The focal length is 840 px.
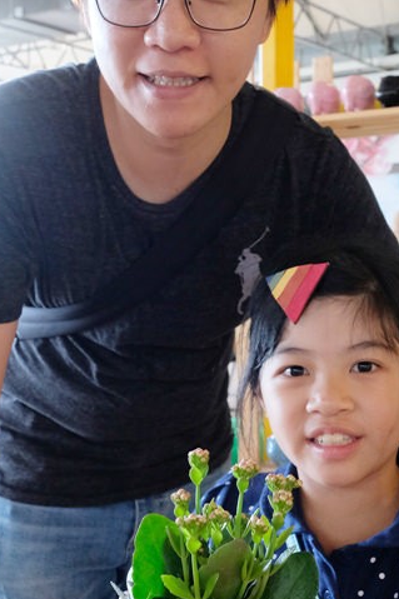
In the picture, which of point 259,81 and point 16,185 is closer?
point 16,185

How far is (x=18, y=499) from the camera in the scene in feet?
4.44

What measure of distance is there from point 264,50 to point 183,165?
250cm

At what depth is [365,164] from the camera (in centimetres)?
1021

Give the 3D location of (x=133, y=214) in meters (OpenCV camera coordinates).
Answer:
(-0.09, -0.12, 1.19)

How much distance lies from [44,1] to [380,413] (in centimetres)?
944

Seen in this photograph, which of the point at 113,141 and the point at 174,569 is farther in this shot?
the point at 113,141

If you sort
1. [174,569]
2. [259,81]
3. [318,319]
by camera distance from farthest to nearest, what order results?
1. [259,81]
2. [318,319]
3. [174,569]

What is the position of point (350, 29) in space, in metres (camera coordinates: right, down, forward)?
(2.27, -4.04, 12.67)

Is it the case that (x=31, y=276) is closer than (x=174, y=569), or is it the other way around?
(x=174, y=569)

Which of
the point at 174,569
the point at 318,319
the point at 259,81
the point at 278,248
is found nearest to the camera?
the point at 174,569

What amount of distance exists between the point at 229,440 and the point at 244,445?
1.27ft

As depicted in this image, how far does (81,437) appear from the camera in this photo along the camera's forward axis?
1.32 m

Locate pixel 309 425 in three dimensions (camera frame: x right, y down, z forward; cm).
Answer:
(14, 16, 103)

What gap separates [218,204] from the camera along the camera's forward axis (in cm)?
120

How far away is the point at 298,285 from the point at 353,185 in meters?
0.32

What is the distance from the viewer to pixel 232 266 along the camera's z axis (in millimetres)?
1251

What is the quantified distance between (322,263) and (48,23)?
10.1 m

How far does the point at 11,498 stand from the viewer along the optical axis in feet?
4.46

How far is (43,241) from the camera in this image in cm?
117

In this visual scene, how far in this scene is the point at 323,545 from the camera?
1.12 metres

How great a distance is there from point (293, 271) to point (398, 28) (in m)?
11.9

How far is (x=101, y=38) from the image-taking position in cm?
104
